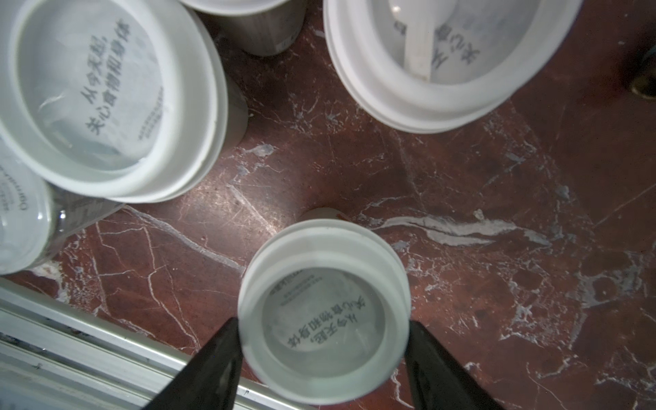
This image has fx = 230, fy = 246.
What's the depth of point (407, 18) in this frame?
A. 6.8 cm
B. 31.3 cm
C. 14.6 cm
A. 6.8 cm
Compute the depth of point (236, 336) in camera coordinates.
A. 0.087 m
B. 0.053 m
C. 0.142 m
A. 0.087 m
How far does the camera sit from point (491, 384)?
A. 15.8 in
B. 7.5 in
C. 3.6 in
B. 7.5 in
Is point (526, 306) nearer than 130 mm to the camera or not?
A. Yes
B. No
B. No
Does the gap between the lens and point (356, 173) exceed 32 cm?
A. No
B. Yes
A. No
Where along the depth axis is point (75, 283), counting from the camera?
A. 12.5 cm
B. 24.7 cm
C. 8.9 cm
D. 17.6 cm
D. 17.6 cm
